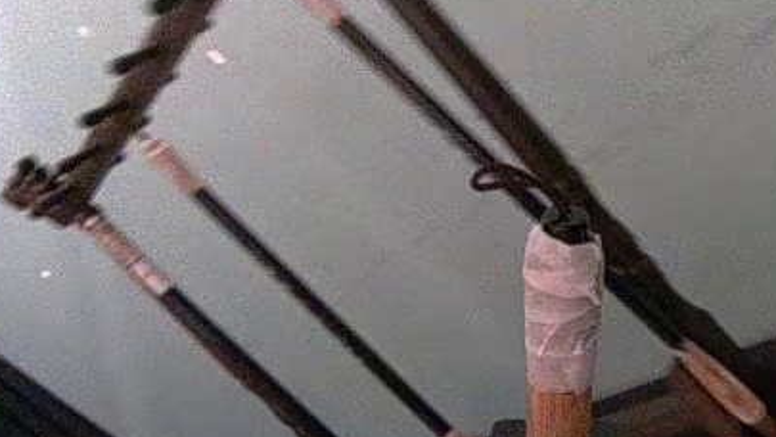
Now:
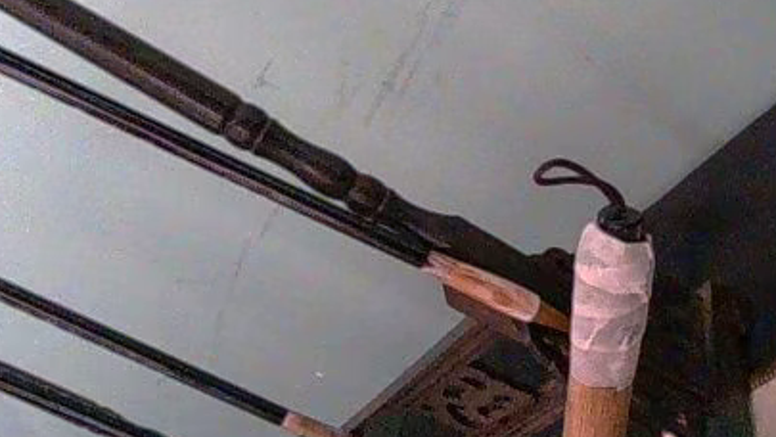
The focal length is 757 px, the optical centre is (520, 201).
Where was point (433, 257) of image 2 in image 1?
[688, 345]
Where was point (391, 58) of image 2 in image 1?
[609, 131]
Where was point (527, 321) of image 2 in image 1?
[747, 423]
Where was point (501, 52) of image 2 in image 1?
[713, 156]
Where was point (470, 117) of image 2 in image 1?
[658, 203]
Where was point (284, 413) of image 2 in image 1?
[447, 428]
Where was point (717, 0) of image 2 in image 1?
out of view
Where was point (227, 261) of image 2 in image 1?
[368, 259]
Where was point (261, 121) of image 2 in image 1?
[582, 184]
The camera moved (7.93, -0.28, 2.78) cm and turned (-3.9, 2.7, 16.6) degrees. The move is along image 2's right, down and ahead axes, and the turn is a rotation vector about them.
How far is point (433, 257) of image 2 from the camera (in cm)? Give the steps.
Same point in image 1: (688, 345)
Lens distortion: small
Corrected for the turn = (688, 345) rotated by (3.9, -2.7, -16.6) degrees = (676, 244)
Parallax in x = 676 - 433 = 243 px
Pixels from centre = 676 - 520 = 156 px
Depth = (focal length * move right - pixels from centre * move ahead) / parallax = (757 * 7.93 - 156 * 2.78) / 243 = (6003.01 - 433.68) / 243 = 5569.33 / 243 = 22.9 cm
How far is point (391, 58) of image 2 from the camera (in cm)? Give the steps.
Same point in image 1: (609, 131)
Lens distortion: small
Corrected for the turn = (609, 131) rotated by (3.9, -2.7, -16.6) degrees = (543, 62)
Parallax in x = 543 - 391 = 152 px
Pixels from centre = 543 - 520 = 23 px
Depth = (focal length * move right - pixels from centre * move ahead) / parallax = (757 * 7.93 - 23 * 2.78) / 152 = (6003.01 - 63.94) / 152 = 5939.07 / 152 = 39.1 cm
